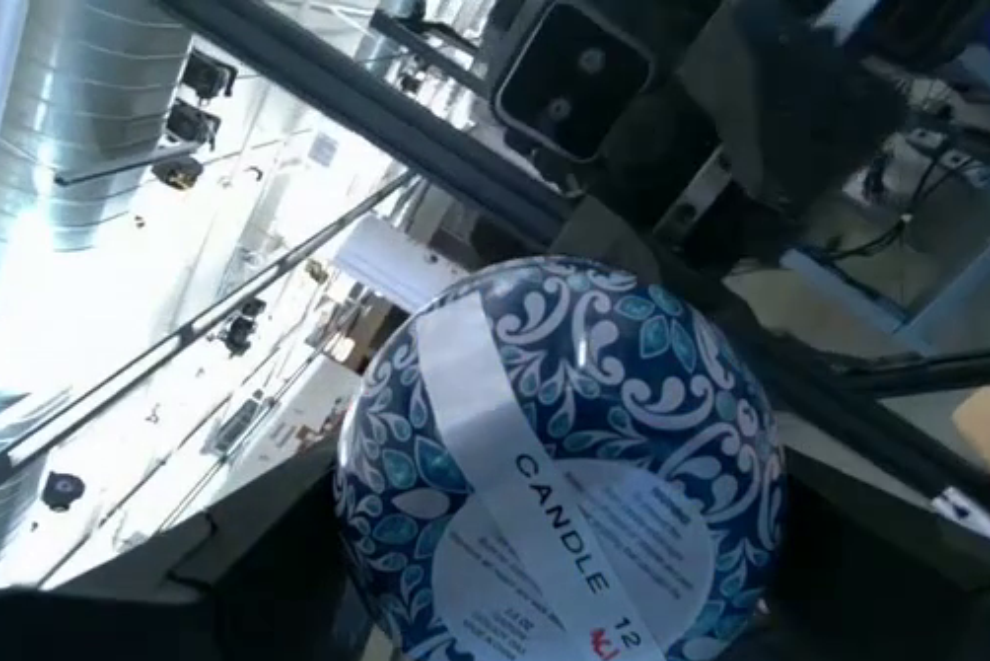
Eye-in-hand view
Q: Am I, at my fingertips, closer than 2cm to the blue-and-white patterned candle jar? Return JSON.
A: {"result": false}
